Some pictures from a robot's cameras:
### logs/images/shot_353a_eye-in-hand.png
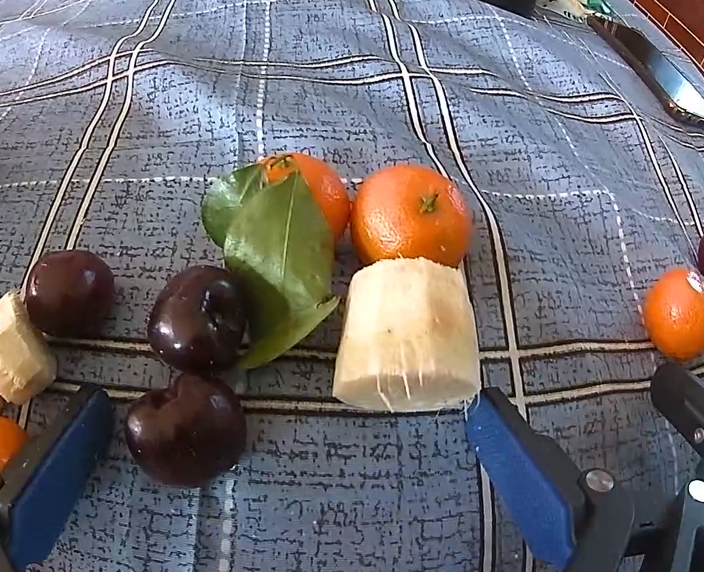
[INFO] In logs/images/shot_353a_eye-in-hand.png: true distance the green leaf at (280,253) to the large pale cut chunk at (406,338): 4.0 cm
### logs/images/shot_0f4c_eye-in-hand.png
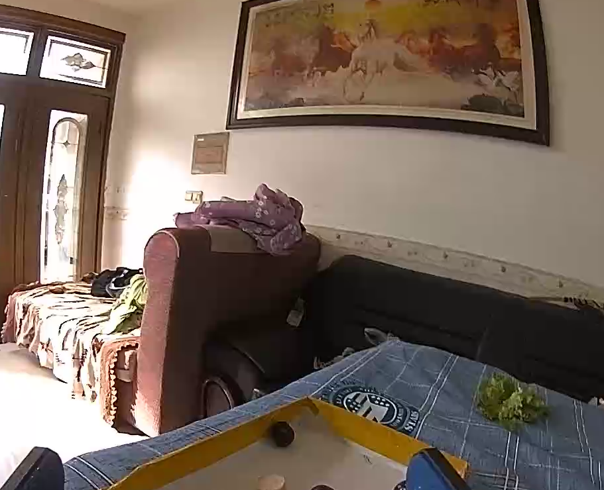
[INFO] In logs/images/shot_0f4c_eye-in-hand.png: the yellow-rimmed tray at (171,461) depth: 30.9 cm
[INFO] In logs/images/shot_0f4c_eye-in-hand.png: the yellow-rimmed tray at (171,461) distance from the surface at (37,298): 226.8 cm
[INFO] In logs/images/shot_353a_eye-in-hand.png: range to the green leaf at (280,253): 10.7 cm
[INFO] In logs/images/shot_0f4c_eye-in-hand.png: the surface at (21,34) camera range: 231.6 cm
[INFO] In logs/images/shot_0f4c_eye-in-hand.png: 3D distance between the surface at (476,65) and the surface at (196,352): 189.5 cm
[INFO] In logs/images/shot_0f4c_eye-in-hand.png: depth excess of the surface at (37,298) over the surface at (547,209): 39.6 cm
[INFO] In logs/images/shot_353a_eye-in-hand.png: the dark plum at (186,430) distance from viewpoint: 8.4 cm
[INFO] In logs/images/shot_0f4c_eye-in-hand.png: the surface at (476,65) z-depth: 178.6 cm
